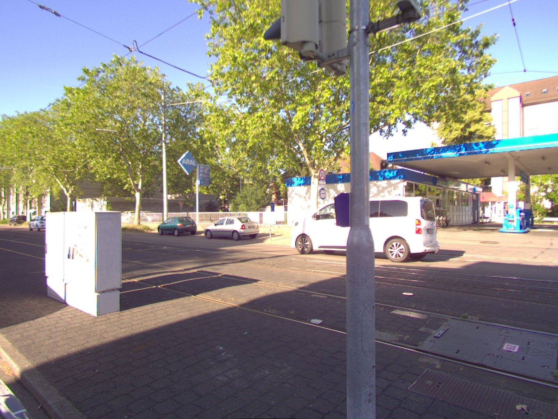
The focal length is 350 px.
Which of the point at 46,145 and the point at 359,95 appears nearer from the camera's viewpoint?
the point at 359,95

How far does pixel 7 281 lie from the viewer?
7248mm

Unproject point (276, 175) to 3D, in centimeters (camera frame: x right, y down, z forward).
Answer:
(-50, -548, 5816)

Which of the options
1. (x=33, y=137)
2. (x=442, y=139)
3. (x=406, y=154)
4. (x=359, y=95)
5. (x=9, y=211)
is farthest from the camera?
(x=9, y=211)

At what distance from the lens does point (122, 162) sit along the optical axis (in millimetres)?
35828

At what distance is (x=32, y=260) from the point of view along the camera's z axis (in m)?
10.6

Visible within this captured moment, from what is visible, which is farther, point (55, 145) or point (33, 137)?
point (55, 145)

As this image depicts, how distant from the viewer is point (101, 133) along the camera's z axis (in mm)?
29275

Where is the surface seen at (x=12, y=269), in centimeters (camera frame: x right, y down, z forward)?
(-688, 151, 875)

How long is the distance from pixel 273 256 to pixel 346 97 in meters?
9.71

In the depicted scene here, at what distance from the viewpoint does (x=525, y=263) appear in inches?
411

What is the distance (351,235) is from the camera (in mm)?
11008

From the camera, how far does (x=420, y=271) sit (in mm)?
9700

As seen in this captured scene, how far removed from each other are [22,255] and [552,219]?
48.8 metres

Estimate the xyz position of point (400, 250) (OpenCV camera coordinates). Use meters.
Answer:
(3.47, 1.14, 10.05)

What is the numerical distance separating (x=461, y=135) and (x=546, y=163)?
29321mm

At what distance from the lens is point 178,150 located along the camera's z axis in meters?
31.5

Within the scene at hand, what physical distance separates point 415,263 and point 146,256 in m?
8.20

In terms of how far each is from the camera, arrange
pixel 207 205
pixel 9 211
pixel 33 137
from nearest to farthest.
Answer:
pixel 33 137 < pixel 207 205 < pixel 9 211

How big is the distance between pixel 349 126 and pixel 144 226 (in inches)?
1263

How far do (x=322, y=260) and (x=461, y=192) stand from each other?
30.5 meters

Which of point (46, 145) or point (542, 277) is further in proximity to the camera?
point (46, 145)

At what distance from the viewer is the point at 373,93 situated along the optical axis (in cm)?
190
